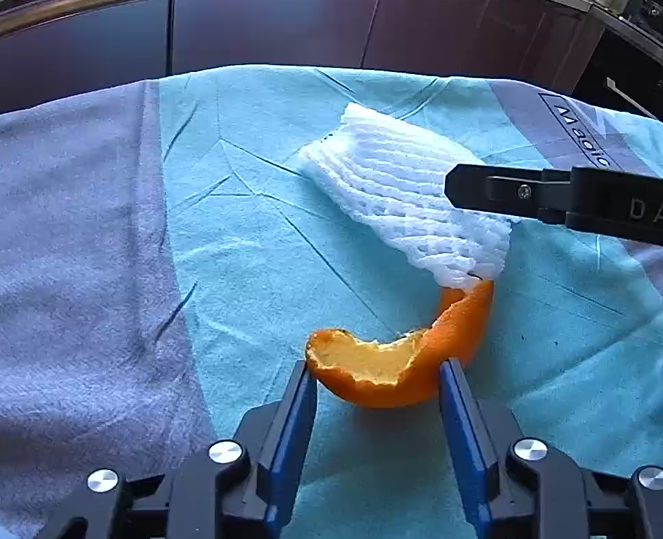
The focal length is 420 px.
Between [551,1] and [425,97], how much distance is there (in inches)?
40.34

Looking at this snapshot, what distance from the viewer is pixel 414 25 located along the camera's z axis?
66.1 centimetres

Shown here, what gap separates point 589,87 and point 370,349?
1.524 m

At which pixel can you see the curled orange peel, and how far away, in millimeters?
(397,361), 122 millimeters

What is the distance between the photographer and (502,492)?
0.066 meters

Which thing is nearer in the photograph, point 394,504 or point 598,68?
point 394,504

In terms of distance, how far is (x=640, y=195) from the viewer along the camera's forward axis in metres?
0.095

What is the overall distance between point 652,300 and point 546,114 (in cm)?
19.6

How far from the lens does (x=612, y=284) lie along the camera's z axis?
0.199 m

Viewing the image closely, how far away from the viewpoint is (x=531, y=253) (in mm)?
202

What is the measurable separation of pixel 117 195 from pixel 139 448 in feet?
0.377

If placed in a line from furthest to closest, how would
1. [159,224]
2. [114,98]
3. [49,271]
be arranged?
[114,98]
[159,224]
[49,271]

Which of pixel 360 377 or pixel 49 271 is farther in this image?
pixel 49 271

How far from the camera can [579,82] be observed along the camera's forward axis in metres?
1.200

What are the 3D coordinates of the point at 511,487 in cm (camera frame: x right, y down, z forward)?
(3.3, 4.2, 6.7)

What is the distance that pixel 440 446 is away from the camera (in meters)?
0.130

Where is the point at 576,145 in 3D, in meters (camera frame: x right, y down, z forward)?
(0.206, -0.106, 0.304)

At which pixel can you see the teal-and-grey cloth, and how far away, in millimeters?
(29, 266), 141 millimeters

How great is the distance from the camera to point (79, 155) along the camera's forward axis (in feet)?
0.606
